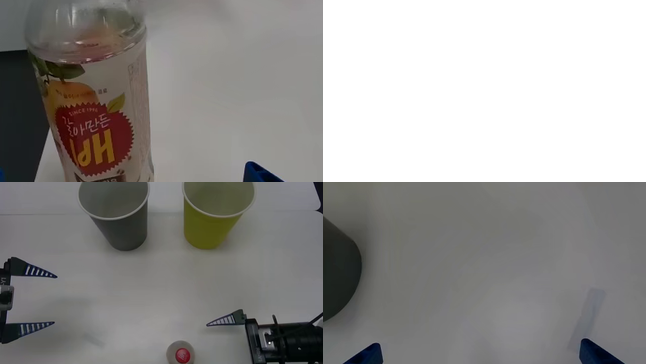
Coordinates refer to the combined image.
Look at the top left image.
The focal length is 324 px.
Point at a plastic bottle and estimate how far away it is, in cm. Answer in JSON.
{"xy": [90, 65], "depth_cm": 15.3}
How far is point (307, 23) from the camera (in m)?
0.478
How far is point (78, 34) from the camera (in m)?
0.148
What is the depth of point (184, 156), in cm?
28.0
